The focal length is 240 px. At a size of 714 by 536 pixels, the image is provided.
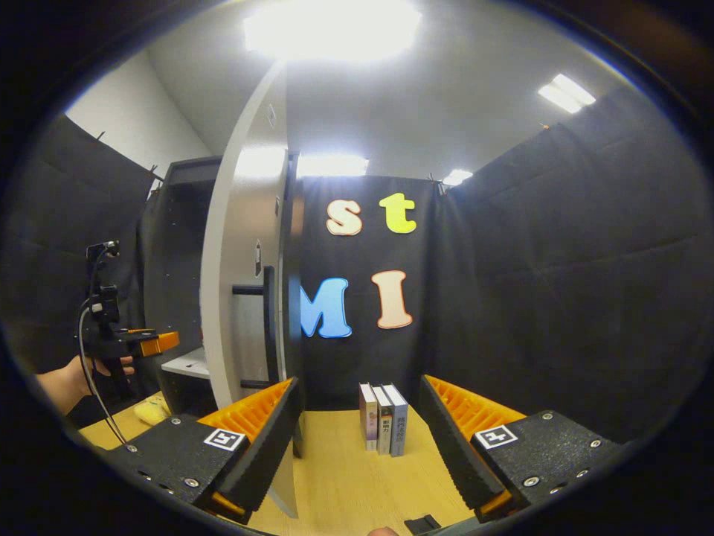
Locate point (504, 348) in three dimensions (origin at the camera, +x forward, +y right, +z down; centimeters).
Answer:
(65.5, 50.8, 31.3)

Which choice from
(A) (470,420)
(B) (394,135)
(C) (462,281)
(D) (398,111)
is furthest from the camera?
(B) (394,135)

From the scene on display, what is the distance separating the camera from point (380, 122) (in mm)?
1755

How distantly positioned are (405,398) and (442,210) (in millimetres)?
1040

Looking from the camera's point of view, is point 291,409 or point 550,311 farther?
point 550,311

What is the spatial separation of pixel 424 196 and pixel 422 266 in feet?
1.452

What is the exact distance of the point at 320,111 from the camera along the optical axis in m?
1.610

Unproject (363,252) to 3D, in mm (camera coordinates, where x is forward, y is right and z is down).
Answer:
(1061, 28, -78)

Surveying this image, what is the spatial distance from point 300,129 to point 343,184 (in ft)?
4.182

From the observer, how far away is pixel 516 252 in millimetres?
677

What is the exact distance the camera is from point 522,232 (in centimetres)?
65.7

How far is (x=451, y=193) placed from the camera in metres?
1.042

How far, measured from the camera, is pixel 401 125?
5.814 feet

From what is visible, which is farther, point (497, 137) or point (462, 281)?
point (497, 137)

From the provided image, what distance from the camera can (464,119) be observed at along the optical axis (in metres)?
1.545

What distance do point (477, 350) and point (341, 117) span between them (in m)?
2.172

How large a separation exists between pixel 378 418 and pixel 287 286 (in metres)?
0.462

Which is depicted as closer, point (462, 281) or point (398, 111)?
point (462, 281)

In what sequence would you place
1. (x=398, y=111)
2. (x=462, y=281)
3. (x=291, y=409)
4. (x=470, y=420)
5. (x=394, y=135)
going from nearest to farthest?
(x=470, y=420) → (x=291, y=409) → (x=462, y=281) → (x=398, y=111) → (x=394, y=135)

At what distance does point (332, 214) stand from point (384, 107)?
1.353 m

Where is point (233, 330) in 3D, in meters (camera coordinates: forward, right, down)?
(0.176, -0.105, 0.059)

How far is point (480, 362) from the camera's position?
2.419 ft

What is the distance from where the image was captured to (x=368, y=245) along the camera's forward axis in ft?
3.521
